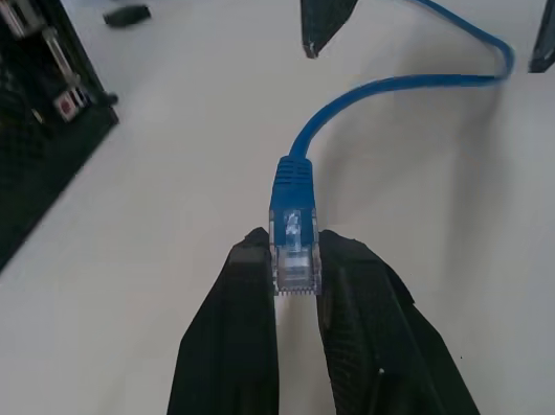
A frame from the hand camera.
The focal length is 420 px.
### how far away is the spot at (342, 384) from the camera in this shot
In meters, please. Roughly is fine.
0.07 meters

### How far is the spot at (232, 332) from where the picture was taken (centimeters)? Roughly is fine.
6 centimeters

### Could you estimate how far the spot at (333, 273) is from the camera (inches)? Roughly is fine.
3 inches

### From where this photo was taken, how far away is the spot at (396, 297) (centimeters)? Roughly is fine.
7 centimeters

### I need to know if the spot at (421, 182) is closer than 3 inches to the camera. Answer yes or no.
no

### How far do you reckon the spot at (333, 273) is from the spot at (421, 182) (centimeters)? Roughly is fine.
14 centimeters

